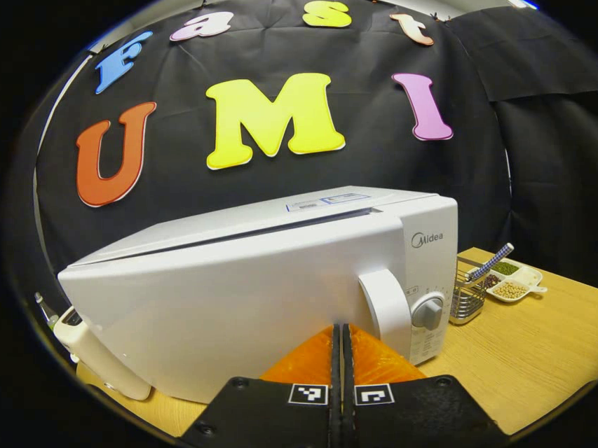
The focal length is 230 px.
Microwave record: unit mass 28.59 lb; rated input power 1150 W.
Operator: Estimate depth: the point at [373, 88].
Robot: About 535 mm from the camera.
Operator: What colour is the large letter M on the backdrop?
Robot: Bright yellow
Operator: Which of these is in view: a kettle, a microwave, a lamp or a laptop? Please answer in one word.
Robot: Microwave
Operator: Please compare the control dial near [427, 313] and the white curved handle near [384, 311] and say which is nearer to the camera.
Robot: The white curved handle is nearer.
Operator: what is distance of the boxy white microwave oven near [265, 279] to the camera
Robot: The boxy white microwave oven near [265, 279] sits about 125 mm away.
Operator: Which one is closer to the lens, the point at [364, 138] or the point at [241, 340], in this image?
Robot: The point at [241, 340] is closest.
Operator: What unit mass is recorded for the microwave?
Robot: The recorded unit mass of the microwave is 28.59 lb.
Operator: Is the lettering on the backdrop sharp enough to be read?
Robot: Yes, it is clearly legible.
